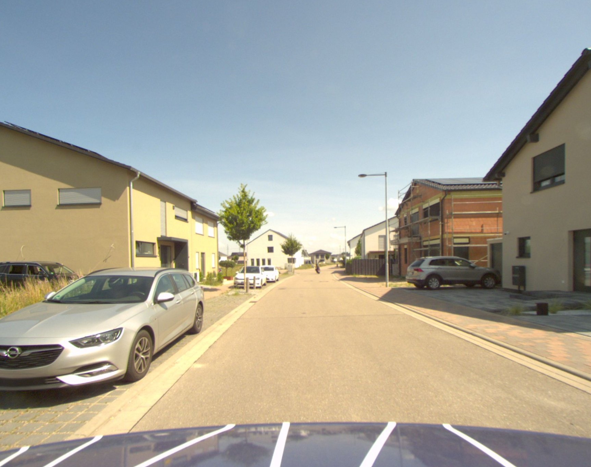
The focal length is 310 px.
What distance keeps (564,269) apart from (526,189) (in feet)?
12.1

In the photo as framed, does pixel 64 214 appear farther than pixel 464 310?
Yes

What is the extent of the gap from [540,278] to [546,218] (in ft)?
7.49

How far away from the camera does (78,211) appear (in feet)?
51.1

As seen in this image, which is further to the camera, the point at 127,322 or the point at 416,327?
the point at 416,327

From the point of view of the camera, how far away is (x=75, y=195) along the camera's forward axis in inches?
618

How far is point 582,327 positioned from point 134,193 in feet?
58.8

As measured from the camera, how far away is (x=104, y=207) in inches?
611

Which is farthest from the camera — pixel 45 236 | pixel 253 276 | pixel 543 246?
pixel 253 276

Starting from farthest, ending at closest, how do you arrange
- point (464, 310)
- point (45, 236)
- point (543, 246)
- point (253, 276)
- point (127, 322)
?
point (253, 276), point (45, 236), point (543, 246), point (464, 310), point (127, 322)

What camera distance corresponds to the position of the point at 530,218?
513 inches

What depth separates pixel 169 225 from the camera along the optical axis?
2001cm

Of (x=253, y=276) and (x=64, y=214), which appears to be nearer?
(x=64, y=214)

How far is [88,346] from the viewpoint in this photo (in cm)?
332

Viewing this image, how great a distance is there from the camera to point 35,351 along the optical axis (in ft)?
10.3

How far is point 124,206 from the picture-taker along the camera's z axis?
610 inches

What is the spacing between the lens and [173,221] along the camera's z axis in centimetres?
2070

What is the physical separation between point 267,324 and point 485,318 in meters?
5.75

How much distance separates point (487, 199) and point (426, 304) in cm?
1298

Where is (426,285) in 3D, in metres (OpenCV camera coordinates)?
(6.38, 2.62, 15.26)

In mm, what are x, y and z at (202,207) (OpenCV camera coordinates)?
(-7720, -2020, 26068)

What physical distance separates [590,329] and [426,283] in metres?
8.54

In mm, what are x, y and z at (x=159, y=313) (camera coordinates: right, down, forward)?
(-2114, 1255, 4682)
